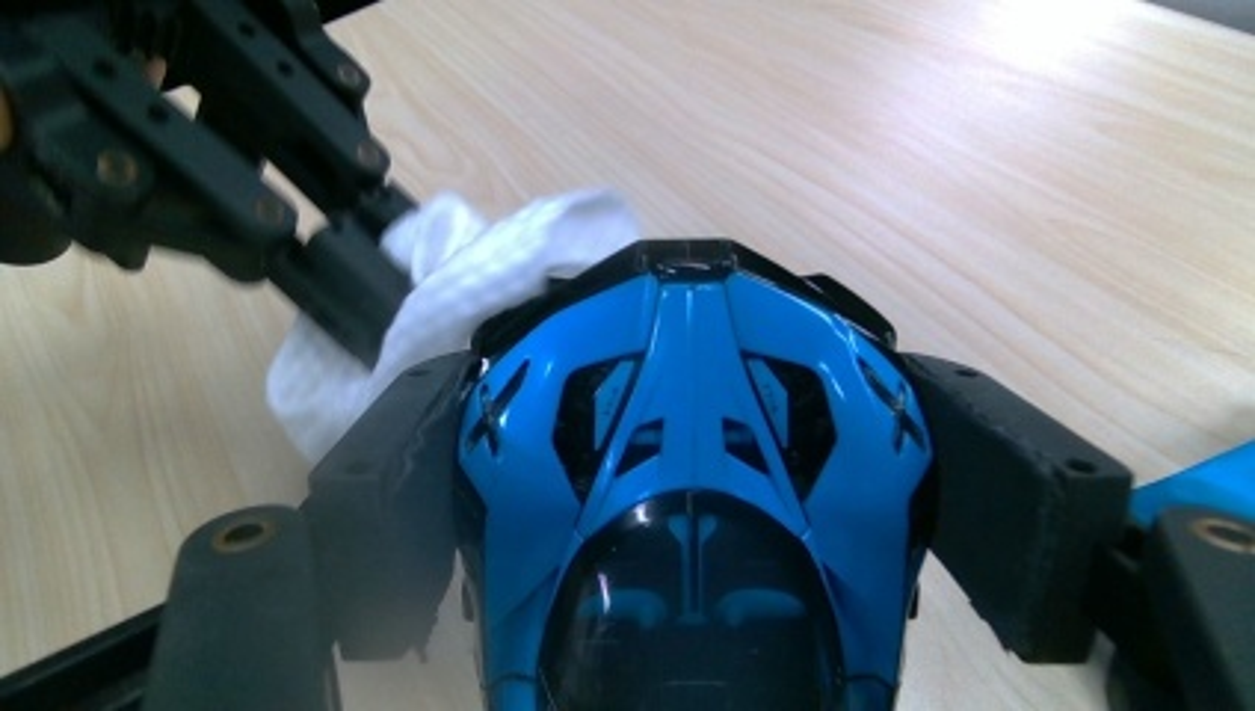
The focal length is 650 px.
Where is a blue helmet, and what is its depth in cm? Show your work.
Location: (694, 451)
Edge pixels: (460, 475), (927, 475)
Size in pixels = 927 - 460 = 467 px
Actual size ≈ 5.7 cm
Depth = focal length · actual size / size in pixels = 650 · 5.7 / 467 = 7.9 cm
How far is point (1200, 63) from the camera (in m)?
0.31
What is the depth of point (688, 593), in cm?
7.2
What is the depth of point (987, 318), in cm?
23.8
